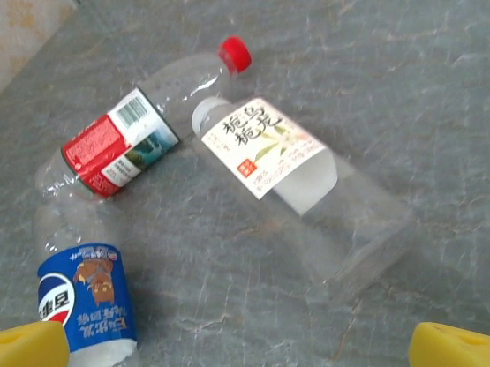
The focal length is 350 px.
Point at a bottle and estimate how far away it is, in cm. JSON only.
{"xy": [148, 121], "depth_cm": 29.7}
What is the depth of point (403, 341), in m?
0.195
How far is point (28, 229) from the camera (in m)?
0.361
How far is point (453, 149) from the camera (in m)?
0.241
